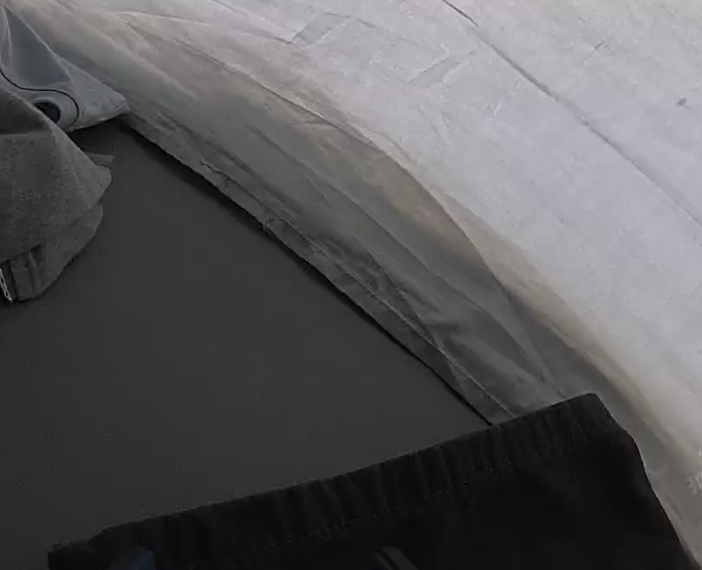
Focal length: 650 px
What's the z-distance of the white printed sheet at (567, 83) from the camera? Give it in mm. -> The depth is 278 millimeters.
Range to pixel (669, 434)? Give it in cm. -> 29.7 centimeters or so.
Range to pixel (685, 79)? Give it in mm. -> Pixel (685, 79) sits about 244 millimeters away.
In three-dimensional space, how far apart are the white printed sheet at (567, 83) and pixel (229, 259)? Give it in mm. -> Just about 190 millimeters.
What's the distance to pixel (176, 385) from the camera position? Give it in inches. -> Somewhere near 10.1 inches.
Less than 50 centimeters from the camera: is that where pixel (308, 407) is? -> yes
